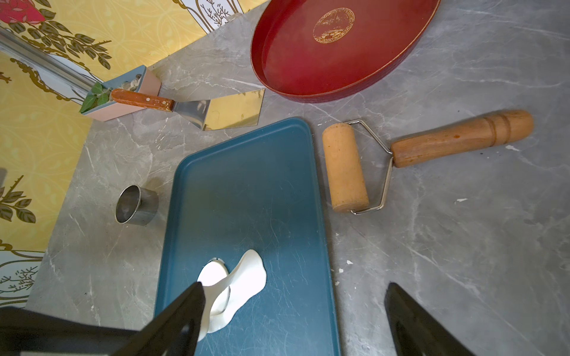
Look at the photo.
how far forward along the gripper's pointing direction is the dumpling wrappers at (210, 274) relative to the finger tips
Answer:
Roughly 13.2cm ahead of the tips.
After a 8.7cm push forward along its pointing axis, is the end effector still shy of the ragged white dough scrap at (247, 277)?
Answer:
yes
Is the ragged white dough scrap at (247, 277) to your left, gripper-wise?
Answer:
yes
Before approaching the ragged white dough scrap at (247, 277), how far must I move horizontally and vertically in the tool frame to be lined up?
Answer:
Move the gripper 5.7cm left and 13.3cm down.
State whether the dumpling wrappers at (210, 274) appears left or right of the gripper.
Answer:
Left for the dumpling wrappers at (210, 274).
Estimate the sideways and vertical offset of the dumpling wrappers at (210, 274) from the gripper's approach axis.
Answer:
It's 11.4cm left and 14.9cm down in the gripper's frame.
